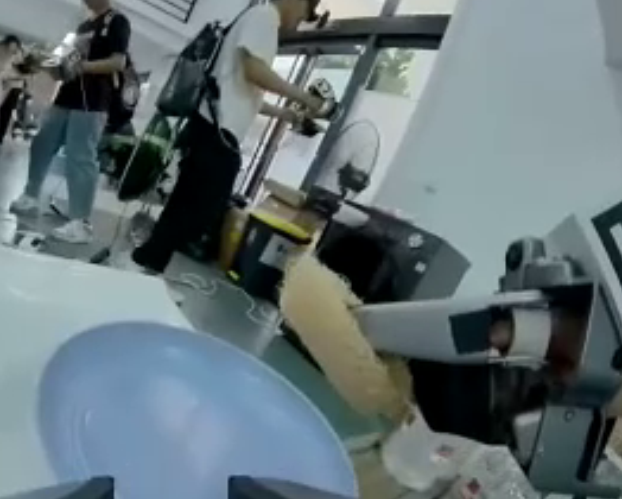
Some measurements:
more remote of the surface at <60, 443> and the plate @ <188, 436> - the plate @ <188, 436>
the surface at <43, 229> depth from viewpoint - 1.63m
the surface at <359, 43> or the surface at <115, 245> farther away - the surface at <359, 43>
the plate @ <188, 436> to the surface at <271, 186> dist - 3.01m
